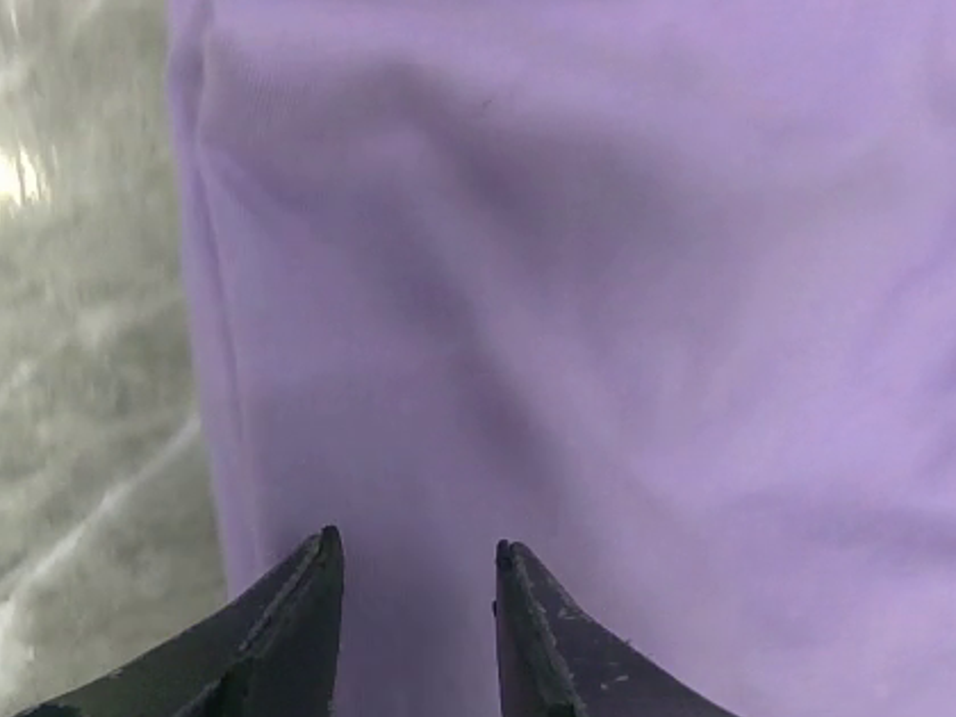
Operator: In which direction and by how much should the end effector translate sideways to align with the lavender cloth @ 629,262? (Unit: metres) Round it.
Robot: 0.04 metres right
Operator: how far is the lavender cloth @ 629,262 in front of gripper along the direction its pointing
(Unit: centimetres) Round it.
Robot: 6 centimetres
